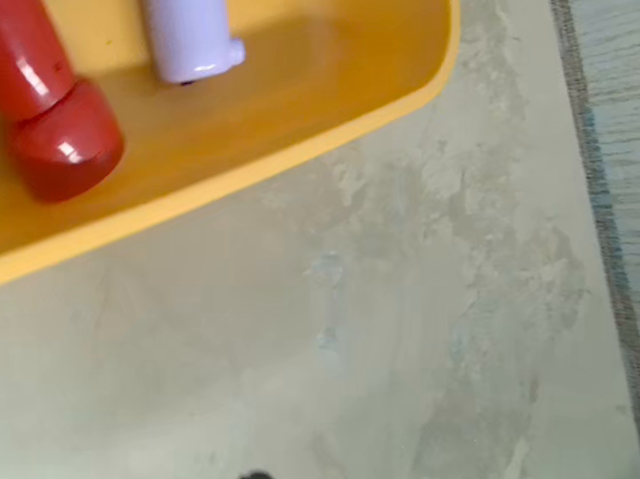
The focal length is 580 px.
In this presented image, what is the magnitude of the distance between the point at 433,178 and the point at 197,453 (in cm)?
23.4

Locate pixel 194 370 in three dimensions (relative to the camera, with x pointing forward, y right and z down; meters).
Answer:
(0.286, -0.060, 0.060)

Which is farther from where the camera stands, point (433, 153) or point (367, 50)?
point (433, 153)

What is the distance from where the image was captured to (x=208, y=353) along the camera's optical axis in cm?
29.3

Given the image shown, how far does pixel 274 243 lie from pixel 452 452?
0.629 ft

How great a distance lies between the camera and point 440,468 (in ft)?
1.396

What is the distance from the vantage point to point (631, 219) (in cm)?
63.1

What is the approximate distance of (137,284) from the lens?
10.30 inches

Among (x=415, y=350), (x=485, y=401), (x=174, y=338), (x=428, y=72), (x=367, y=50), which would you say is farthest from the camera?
(x=485, y=401)

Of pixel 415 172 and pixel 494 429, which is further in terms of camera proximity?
pixel 494 429

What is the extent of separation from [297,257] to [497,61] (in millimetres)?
240

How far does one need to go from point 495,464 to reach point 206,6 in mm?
355

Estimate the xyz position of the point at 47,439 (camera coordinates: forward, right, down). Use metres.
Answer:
(0.229, -0.111, 0.081)

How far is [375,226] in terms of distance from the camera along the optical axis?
1.266 ft

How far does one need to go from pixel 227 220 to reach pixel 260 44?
0.093m

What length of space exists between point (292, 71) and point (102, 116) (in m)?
0.154

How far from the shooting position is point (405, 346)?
0.403 meters

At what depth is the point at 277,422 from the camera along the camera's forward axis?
32.6cm

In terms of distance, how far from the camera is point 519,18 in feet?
1.677

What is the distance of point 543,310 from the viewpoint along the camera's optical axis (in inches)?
20.46

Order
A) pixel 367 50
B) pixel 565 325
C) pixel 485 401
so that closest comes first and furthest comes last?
pixel 367 50
pixel 485 401
pixel 565 325

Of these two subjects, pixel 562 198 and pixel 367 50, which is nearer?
pixel 367 50

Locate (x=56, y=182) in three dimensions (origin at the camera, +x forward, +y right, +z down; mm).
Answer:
(199, -96, -19)
